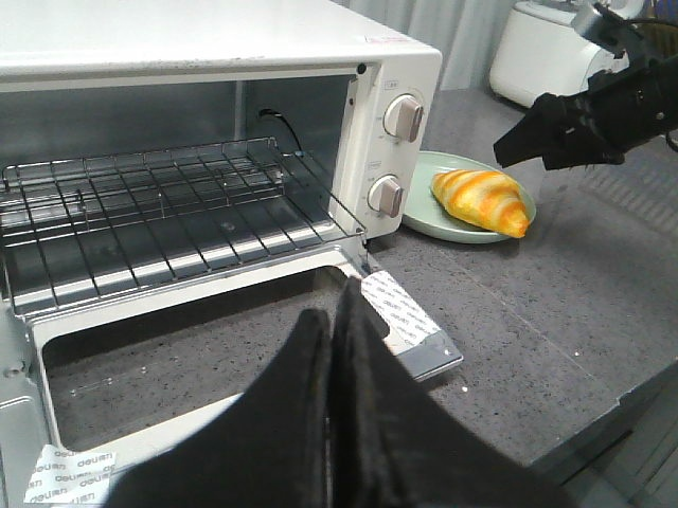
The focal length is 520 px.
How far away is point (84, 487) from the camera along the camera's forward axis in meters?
0.258

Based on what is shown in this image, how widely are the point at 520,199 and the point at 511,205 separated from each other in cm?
2.3

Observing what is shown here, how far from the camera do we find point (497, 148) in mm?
498

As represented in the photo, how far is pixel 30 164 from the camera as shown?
0.477 metres

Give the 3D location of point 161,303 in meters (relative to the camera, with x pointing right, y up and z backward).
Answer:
(-0.128, -0.052, -0.373)

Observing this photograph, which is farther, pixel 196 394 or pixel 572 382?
pixel 572 382

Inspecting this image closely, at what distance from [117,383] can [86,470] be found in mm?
93

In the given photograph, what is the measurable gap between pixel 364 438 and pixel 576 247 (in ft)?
1.902

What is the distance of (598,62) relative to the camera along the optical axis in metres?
0.856

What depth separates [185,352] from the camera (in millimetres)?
384

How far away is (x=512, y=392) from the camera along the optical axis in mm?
397

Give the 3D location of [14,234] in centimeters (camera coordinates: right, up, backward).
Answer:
(-26.9, -0.3, -43.4)

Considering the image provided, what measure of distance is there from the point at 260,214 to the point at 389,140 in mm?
154

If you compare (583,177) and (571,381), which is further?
(583,177)

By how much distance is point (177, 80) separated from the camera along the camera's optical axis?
317mm

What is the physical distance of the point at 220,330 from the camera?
40.7 centimetres

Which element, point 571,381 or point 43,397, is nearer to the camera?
point 43,397

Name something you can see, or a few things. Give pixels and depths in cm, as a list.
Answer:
- white countertop toaster oven [213,54]: 32.2 cm
